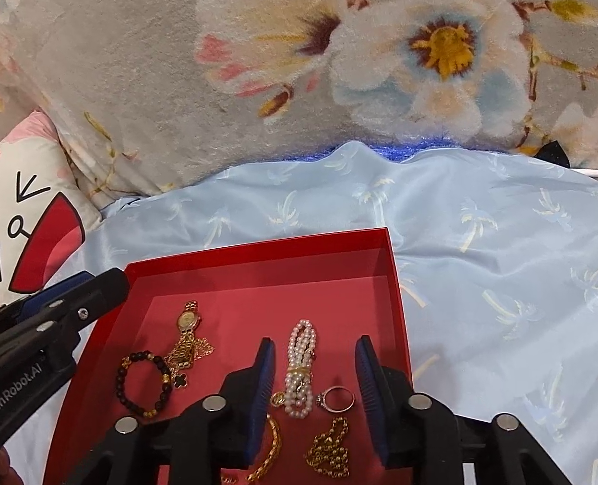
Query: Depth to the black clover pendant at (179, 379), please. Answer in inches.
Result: Roughly 7.8 inches from the viewpoint.
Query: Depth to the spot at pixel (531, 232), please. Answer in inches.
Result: Roughly 7.7 inches from the viewpoint.
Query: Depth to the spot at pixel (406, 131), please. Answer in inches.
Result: Roughly 12.3 inches from the viewpoint.
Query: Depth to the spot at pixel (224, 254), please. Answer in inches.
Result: Roughly 9.2 inches from the viewpoint.
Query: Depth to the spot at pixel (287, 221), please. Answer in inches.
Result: Roughly 11.1 inches from the viewpoint.
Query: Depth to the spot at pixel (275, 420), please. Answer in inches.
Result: Roughly 6.4 inches from the viewpoint.
